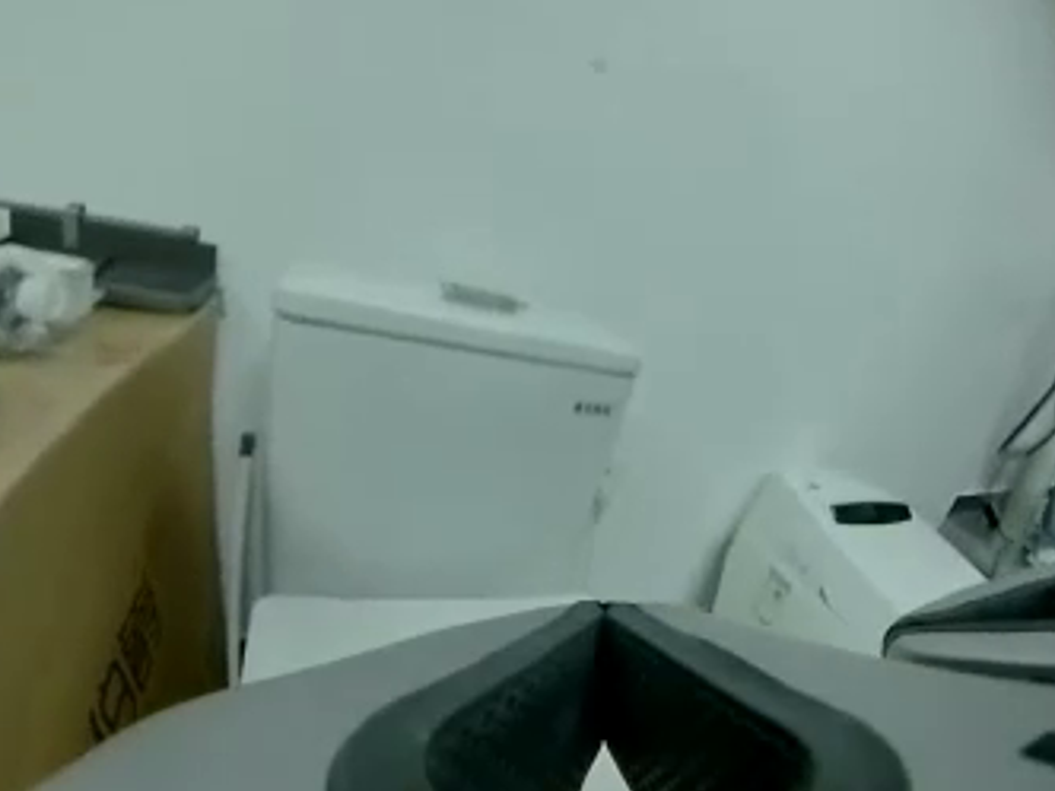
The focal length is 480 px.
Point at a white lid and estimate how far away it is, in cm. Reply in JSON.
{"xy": [414, 312], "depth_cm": 39.4}
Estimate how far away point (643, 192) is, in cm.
66.6
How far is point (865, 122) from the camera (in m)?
0.792
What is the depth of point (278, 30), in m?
0.418
